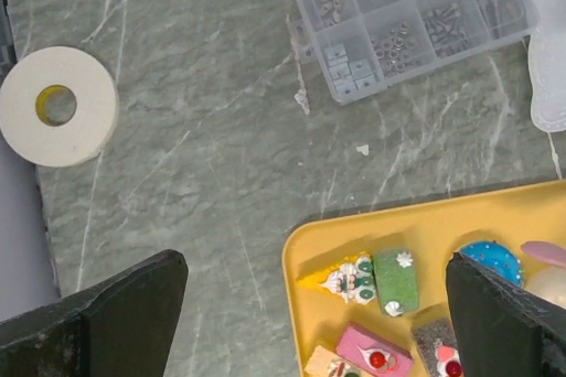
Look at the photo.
Suppose the blue donut slid a tiny bit right within the picture. Would its on-screen distance from the tape roll grow?
A) no B) yes
B
In the camera image, with column numbers increasing rightward, does the tape roll have a smaller or larger column number than the gripper?
A) larger B) smaller
B
If this image were spun half a turn, would the gripper appear right of the white round pastry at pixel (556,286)?
A) no B) yes
B
Which way should the blue donut be pushed to move it toward the nearest side edge of the photo, right or left?
A) left B) right
B
